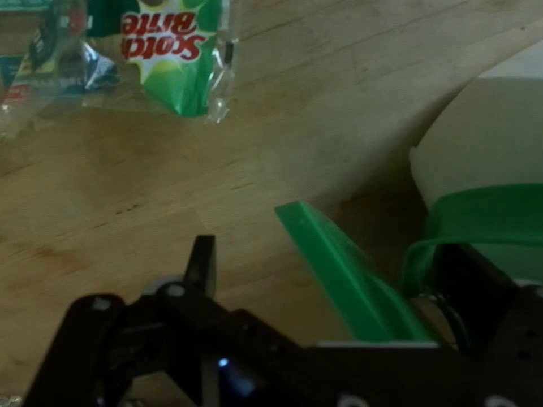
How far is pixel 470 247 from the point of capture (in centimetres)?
14.8

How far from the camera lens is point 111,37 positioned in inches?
7.50

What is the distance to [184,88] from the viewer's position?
19.8 cm

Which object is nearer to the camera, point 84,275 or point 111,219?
point 111,219

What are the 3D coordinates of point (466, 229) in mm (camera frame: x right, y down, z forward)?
(68, 9, 150)

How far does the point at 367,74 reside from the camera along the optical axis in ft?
0.763

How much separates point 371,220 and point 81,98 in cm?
20.8

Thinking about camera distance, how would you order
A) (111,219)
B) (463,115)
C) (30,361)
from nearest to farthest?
(463,115)
(111,219)
(30,361)

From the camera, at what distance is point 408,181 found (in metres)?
0.286

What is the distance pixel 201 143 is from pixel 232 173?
0.030 meters

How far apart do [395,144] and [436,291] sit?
121 mm

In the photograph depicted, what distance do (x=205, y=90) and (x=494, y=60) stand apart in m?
0.159

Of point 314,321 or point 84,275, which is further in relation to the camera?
point 314,321

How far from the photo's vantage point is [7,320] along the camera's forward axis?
336 millimetres

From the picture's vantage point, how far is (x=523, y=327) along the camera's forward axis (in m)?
0.097

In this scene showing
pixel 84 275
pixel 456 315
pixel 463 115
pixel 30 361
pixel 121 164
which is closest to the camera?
pixel 456 315

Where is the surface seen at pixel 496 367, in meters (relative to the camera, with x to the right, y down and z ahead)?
(0.042, 0.031, 0.081)

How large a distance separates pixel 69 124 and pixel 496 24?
235 millimetres

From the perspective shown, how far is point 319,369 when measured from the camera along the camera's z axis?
78 millimetres

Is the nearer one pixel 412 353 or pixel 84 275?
pixel 412 353

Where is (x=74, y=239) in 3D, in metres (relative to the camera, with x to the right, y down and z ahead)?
(-0.140, 0.026, 0.286)

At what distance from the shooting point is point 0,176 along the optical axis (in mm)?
245

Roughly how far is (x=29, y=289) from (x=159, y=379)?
172 mm
